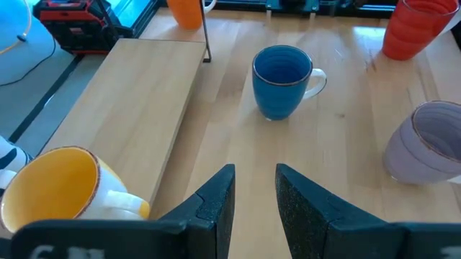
To drag a cursor across this photo from the grey-lavender mug seen at (x=423, y=150) to the blue mug seen at (x=284, y=70), which way would you move the mouse, left or right?

left

Which would a vertical shutter slit moving right-to-left across the frame expose last, the grey-lavender mug seen at (x=423, y=150) or the handle seen at (x=122, y=201)?

the handle

If a crop box centered on the blue mug seen at (x=284, y=70) were slid until it was centered on the handle seen at (x=122, y=201), would it slide left or right?

left

Subtracting the camera distance of the handle seen at (x=122, y=201) from that of the blue mug seen at (x=284, y=70), is the result negative or positive?

positive

Imagine walking toward the camera from a point far beyond both objects along its line of sight. Which would you reach second, the blue mug seen at (x=284, y=70) or the handle seen at (x=122, y=201)?

the handle

Suppose the image is rotated 180 degrees. Which of the blue mug seen at (x=284, y=70) or the grey-lavender mug seen at (x=423, y=150) would end up nearer the top edge?

the grey-lavender mug

